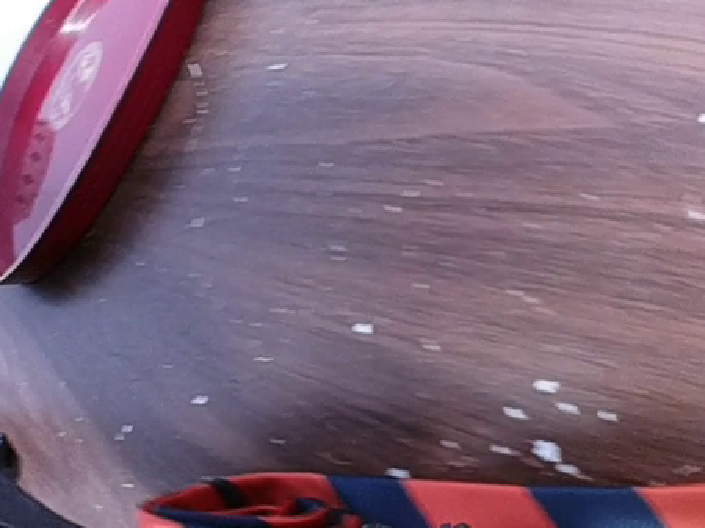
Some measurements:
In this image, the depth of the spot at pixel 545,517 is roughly 10.1 cm.
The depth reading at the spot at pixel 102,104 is 29.1 cm.
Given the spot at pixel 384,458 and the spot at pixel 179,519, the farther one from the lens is the spot at pixel 384,458.
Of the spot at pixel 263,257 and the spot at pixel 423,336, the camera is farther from the spot at pixel 263,257.
